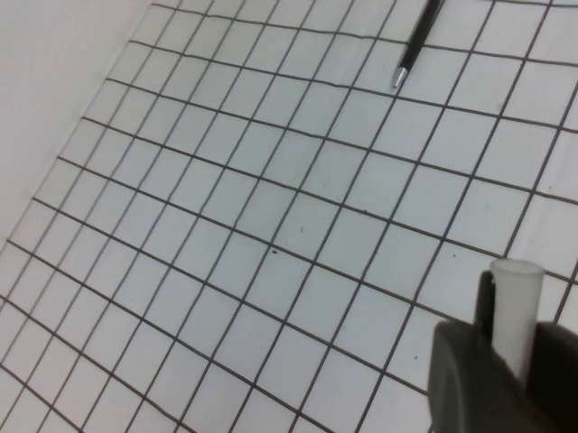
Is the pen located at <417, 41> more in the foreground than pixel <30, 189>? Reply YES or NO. YES.
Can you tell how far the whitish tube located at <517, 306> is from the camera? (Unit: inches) Approx. 4.2 in.
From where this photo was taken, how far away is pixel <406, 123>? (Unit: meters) Approx. 0.409 m.
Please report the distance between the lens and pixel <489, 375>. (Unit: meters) Approx. 0.087 m.
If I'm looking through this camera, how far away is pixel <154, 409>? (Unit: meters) Approx. 0.397 m.
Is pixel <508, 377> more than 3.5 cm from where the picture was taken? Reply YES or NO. YES.
